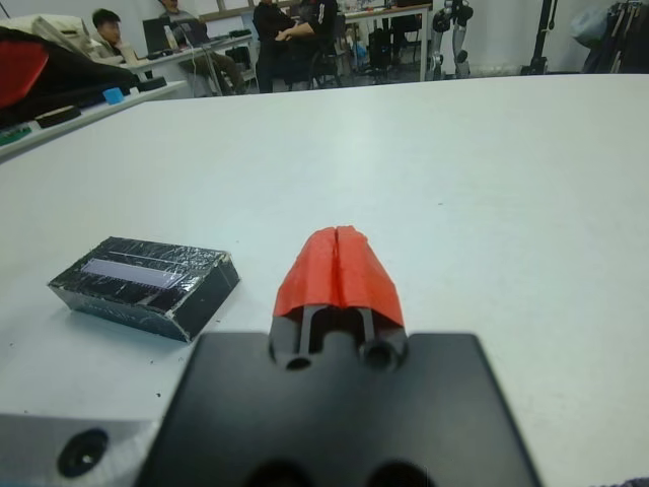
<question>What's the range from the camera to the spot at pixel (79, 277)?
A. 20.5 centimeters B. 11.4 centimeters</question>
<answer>A</answer>
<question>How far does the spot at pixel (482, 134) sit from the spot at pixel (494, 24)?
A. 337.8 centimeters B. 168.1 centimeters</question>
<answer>A</answer>
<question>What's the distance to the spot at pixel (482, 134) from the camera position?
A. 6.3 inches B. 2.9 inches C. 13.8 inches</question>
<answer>C</answer>
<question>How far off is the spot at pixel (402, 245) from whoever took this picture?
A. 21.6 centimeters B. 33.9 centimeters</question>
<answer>A</answer>
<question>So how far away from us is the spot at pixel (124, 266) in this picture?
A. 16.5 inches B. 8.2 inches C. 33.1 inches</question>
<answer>B</answer>
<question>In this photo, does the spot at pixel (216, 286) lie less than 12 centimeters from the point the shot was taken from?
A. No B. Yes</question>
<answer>A</answer>
